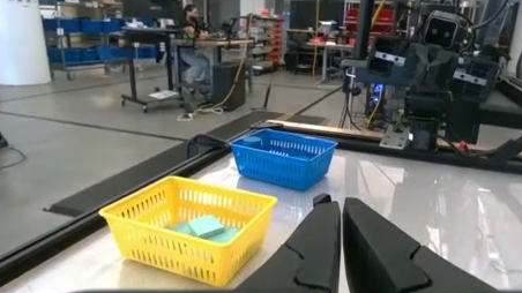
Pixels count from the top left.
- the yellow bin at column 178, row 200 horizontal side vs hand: Left.
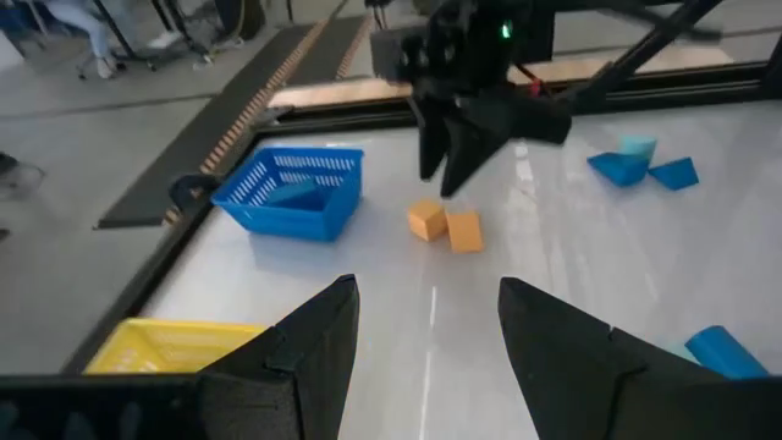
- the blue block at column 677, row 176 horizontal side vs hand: Right.
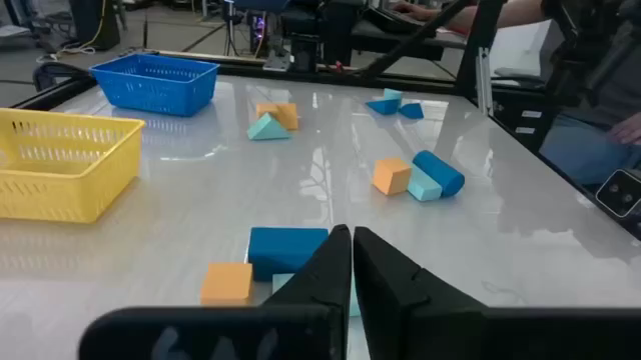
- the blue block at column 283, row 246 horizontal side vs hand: Left.
